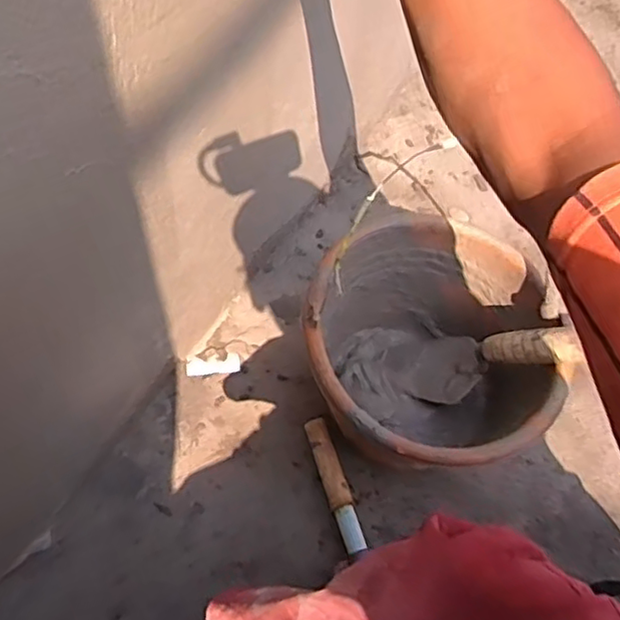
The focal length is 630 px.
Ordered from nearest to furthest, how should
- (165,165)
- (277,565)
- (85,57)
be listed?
(85,57), (165,165), (277,565)

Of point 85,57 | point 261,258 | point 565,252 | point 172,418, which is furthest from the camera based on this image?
point 261,258

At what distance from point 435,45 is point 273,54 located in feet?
1.068

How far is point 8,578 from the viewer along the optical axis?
638mm

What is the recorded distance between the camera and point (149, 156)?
51.7 cm

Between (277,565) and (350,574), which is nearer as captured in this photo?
(350,574)

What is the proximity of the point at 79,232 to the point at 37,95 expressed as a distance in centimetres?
13.3

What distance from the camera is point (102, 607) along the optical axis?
64.9 cm

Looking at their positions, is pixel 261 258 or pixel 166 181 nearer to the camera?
pixel 166 181

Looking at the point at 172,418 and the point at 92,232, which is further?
the point at 172,418

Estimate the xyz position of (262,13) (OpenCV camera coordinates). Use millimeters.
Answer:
(-44, -273, 572)

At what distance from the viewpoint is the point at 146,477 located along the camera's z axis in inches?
28.53

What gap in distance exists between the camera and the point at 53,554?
661mm

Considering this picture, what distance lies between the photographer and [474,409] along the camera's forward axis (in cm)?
75.3

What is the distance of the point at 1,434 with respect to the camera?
560 millimetres

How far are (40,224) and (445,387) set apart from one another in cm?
47.1

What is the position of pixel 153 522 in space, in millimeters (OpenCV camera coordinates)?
(-175, 236, 700)

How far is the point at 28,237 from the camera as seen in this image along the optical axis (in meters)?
0.441

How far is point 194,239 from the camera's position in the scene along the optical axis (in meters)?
0.664

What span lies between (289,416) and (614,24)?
101.0 cm

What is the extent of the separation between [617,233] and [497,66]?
11.2 cm

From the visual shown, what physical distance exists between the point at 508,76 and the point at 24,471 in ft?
1.850

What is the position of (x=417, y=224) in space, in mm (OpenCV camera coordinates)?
(121, -97, 719)
